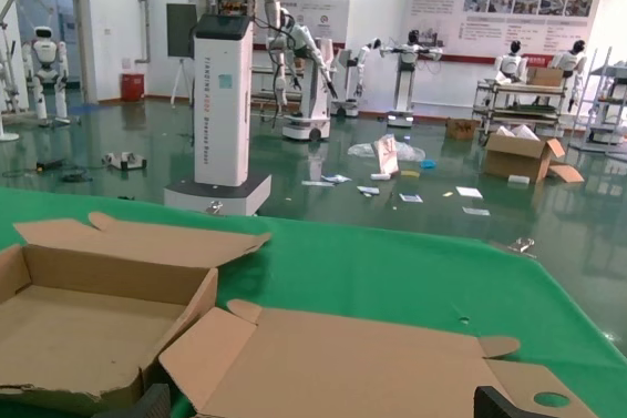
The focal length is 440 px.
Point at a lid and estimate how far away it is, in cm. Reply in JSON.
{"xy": [374, 363], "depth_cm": 39.3}
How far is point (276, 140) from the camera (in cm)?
561.2
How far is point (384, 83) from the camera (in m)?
6.703
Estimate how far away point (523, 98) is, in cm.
604.0
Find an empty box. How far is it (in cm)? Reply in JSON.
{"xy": [53, 329], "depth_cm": 44.8}
